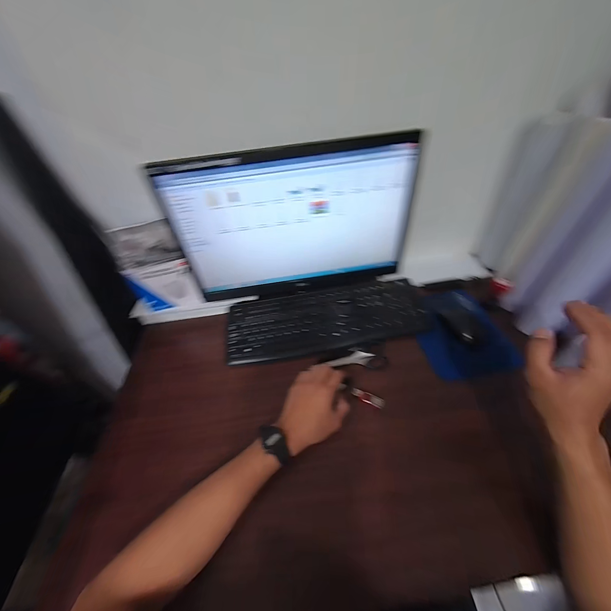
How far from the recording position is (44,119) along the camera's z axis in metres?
0.436

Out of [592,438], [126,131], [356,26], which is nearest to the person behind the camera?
[592,438]

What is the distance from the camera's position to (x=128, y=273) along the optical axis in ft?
1.728

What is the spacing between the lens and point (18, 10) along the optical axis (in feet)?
1.231

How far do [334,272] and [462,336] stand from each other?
11.62 inches

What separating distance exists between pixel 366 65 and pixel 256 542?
1075 millimetres

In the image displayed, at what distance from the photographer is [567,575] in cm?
29.3

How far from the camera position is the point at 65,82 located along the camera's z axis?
437mm

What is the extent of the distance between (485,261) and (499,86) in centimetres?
38.3

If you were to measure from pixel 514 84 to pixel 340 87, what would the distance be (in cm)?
42.6

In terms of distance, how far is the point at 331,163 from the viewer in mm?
424

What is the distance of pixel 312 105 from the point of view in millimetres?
772

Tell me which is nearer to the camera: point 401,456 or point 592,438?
point 592,438

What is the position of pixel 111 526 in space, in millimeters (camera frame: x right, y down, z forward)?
(-272, 312, 365)

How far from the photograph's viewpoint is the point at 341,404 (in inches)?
17.44

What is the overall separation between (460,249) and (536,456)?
0.499m

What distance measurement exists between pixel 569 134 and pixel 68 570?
101.1 cm

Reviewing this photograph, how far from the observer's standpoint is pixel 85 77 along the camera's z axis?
1.495 feet

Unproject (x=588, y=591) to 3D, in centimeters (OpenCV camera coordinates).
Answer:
(29.9, 30.1, 27.3)

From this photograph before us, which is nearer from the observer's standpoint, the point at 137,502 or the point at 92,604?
the point at 92,604

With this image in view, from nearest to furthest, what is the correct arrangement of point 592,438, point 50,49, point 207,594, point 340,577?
1. point 592,438
2. point 207,594
3. point 340,577
4. point 50,49

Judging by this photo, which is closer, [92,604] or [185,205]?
[92,604]

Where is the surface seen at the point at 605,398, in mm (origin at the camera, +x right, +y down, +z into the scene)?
(332, 103, 287)
